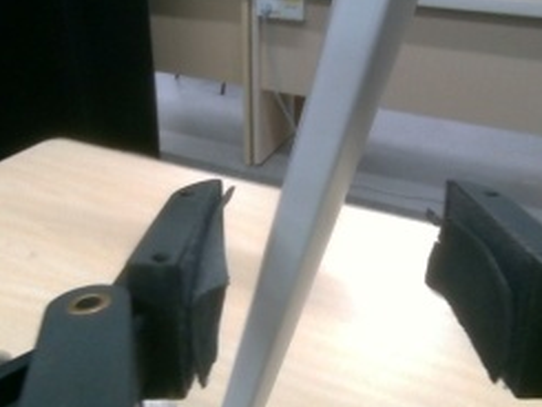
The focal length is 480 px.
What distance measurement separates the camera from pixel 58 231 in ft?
1.586

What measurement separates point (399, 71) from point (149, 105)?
0.804m

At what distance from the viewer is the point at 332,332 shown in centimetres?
37.2

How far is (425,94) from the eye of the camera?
1.555m

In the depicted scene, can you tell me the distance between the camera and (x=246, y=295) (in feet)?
1.332

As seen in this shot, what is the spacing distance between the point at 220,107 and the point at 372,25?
8.340 ft

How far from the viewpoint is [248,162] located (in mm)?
1968

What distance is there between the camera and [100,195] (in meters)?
0.543

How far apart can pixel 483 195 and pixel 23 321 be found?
1.264ft

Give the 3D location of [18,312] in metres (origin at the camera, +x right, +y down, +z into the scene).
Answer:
(-0.199, 0.086, 0.390)

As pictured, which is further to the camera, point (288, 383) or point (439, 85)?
point (439, 85)

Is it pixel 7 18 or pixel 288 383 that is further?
pixel 7 18

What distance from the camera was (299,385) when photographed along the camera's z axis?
0.332 meters

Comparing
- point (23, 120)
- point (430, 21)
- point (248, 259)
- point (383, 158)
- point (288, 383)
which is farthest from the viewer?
point (383, 158)

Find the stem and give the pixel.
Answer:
[330,140]

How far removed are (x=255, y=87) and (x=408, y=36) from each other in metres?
0.581

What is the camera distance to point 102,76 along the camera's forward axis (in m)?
1.186

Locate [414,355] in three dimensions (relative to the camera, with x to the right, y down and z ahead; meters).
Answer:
(0.106, 0.112, 0.354)
